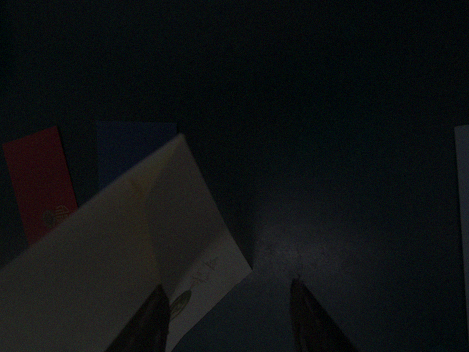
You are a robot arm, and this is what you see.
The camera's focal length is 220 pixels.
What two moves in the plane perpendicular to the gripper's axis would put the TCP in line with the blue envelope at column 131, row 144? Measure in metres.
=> 0.114 to the left / 0.002 up
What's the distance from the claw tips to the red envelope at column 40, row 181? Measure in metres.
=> 0.340
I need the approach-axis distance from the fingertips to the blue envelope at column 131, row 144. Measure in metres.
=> 0.182
